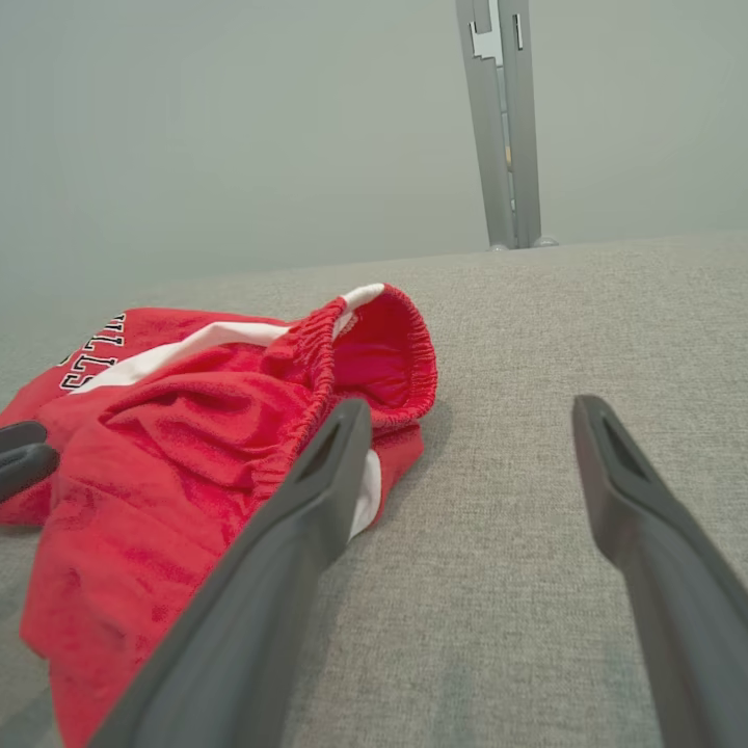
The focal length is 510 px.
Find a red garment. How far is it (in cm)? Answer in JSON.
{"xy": [181, 408], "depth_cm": 18.2}
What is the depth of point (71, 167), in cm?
72.7
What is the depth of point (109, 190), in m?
0.744
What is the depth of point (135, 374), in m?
0.231
